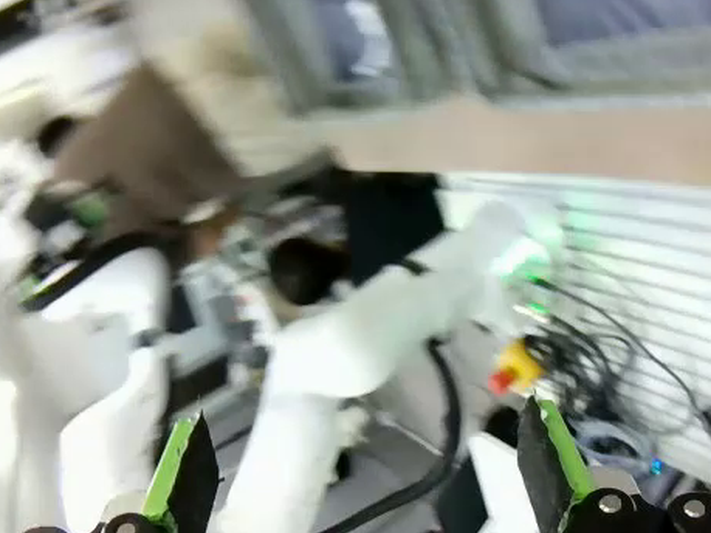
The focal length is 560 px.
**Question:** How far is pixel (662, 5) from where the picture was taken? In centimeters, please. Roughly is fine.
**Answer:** 33cm

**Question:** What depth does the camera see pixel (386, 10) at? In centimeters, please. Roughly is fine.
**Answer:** 49cm

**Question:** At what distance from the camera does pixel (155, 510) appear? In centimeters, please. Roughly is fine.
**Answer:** 10cm

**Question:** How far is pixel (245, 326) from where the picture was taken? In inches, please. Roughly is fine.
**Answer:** 97in

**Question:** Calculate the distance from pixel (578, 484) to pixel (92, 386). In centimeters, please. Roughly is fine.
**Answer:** 611cm

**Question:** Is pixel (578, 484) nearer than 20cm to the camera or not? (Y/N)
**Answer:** Y

